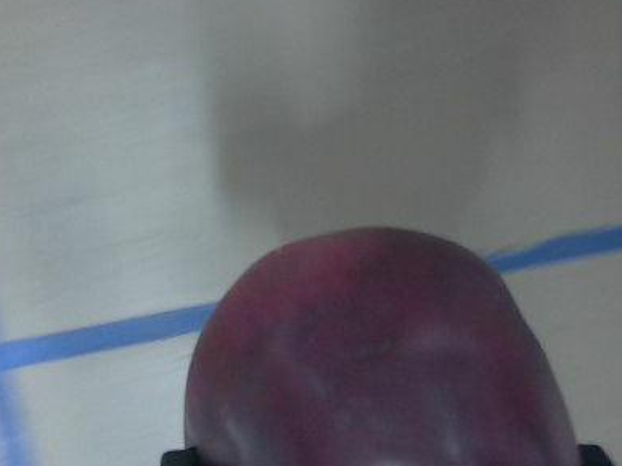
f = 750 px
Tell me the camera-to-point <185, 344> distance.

269 mm

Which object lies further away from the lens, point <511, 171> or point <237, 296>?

Point <511, 171>

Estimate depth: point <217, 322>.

157 mm

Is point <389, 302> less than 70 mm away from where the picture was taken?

No

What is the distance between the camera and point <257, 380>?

140 mm

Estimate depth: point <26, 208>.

252 mm

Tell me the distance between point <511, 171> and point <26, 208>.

166 mm

